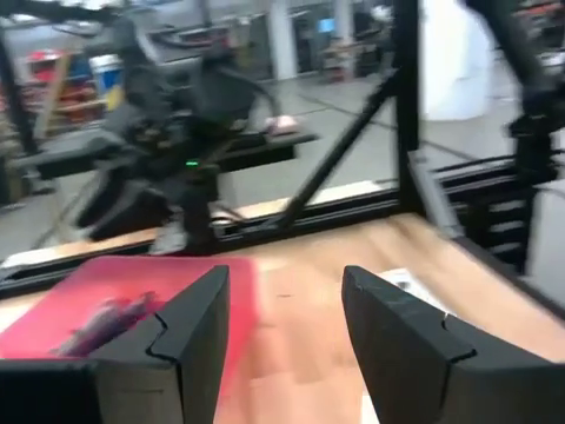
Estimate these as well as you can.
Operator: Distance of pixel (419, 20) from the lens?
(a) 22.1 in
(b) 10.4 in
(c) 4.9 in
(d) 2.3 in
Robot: a
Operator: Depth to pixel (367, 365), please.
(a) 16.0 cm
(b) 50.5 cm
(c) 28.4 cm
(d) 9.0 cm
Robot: d
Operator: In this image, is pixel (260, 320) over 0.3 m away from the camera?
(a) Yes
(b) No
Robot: a
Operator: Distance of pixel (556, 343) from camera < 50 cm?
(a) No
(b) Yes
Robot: b
